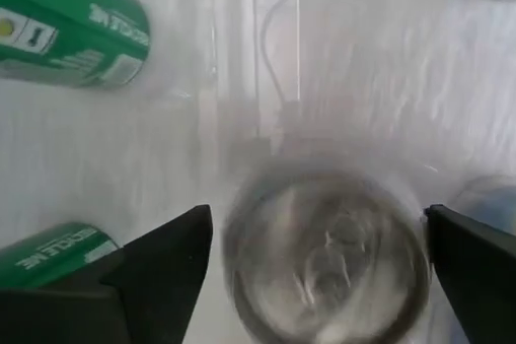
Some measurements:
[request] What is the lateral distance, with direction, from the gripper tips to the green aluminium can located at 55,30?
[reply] That's 104mm to the left.
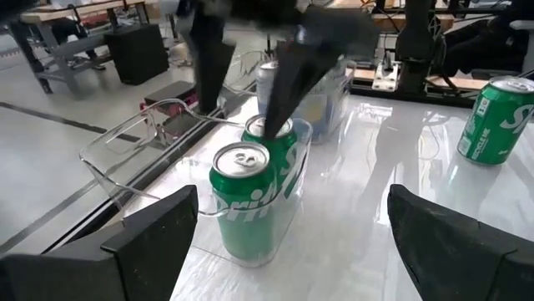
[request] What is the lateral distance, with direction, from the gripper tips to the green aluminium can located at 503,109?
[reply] That's 307mm to the right.
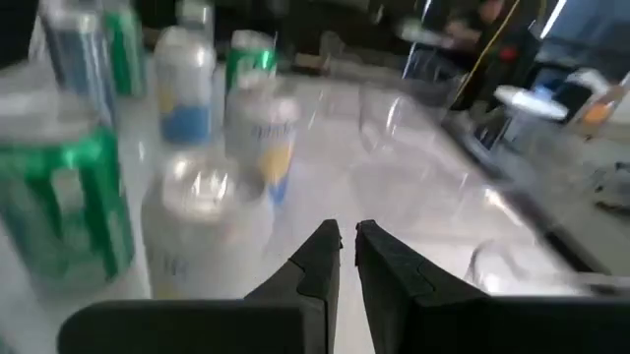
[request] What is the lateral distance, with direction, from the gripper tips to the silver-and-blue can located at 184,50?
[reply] That's 161mm to the left.
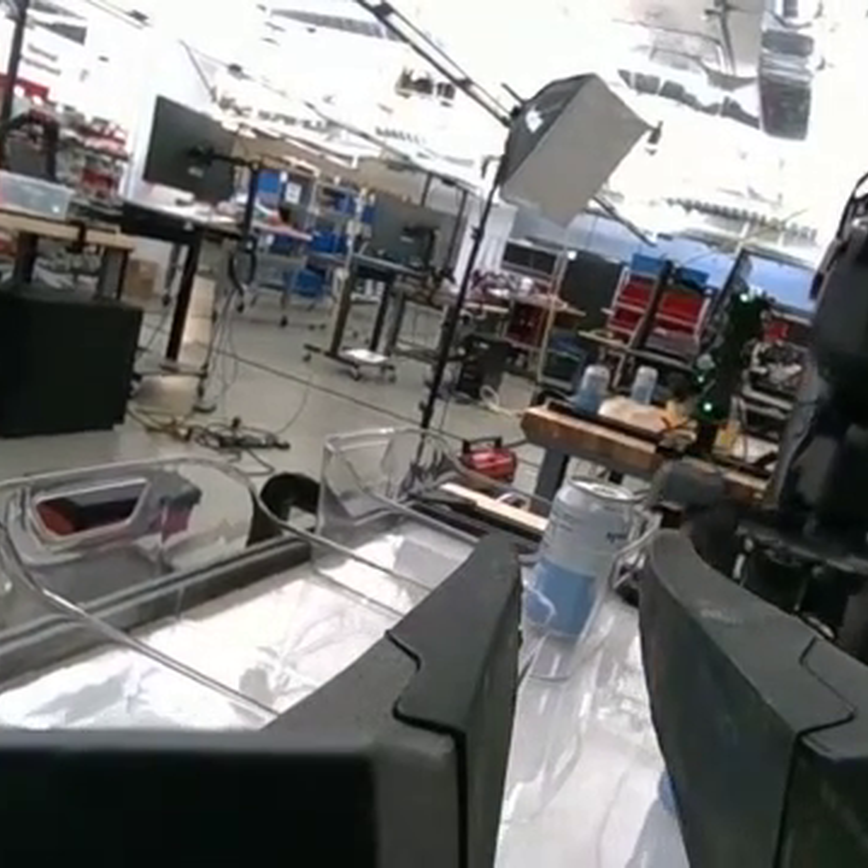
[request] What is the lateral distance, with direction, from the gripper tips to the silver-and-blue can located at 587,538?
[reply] That's 40mm to the right.
